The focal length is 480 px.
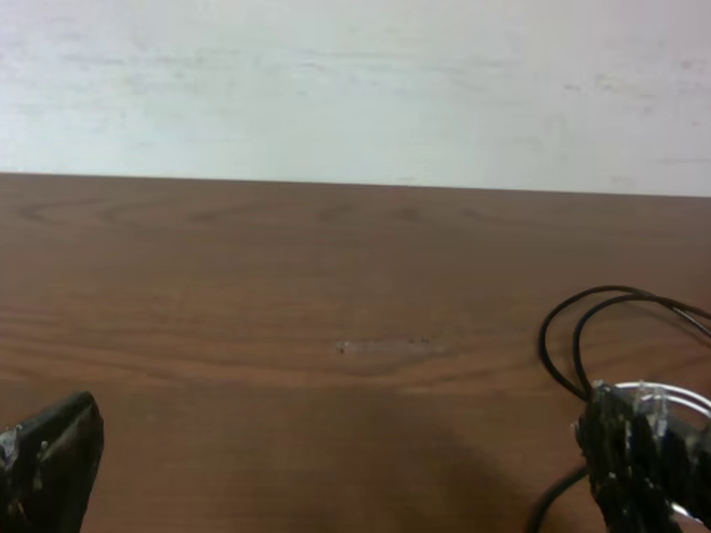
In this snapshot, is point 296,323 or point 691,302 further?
point 691,302

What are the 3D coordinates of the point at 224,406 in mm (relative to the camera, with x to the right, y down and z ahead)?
(-84, 89, 302)

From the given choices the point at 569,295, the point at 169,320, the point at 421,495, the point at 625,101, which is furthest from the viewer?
the point at 625,101

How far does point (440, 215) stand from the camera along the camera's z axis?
555mm

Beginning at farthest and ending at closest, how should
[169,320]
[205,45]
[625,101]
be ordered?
[625,101] → [205,45] → [169,320]

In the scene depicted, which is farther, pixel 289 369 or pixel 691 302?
pixel 691 302

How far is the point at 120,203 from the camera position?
1.744 feet

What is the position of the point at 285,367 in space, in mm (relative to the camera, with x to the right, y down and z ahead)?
(-49, 71, 334)

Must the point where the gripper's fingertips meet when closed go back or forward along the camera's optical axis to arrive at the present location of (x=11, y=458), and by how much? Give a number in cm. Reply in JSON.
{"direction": "back", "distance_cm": 2.8}

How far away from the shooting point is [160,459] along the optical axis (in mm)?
265

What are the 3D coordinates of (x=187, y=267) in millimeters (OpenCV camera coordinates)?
(-154, 1, 432)

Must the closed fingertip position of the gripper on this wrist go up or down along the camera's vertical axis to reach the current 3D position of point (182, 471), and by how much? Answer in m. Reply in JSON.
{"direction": "down", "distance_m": 0.079}

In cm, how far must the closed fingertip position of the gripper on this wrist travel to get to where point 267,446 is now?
20.2

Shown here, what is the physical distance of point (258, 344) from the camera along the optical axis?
13.87 inches

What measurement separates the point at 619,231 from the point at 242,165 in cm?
45.0

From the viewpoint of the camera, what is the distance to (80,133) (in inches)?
22.36

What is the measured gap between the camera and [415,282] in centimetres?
43.6

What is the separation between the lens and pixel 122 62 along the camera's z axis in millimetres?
528

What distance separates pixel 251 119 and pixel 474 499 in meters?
0.471

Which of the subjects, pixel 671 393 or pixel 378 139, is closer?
pixel 671 393

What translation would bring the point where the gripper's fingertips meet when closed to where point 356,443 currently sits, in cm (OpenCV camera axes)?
(0.5, 7.1, 19.1)

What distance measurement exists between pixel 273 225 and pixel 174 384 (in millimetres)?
233

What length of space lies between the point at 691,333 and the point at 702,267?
131mm

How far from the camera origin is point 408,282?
0.435 m

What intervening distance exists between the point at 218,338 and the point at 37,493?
28.6cm

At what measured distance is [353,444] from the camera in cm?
28.4

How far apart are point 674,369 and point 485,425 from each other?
16.5cm
